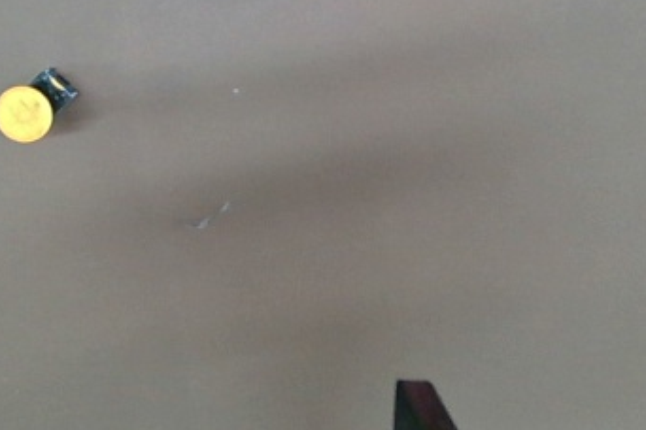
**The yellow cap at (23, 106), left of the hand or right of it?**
Pretty sure it's left.

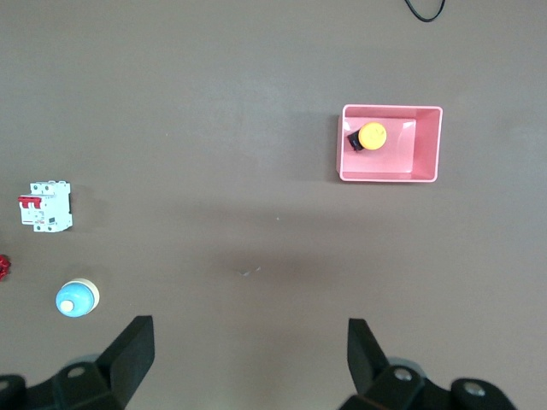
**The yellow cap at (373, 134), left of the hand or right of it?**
Pretty sure it's right.

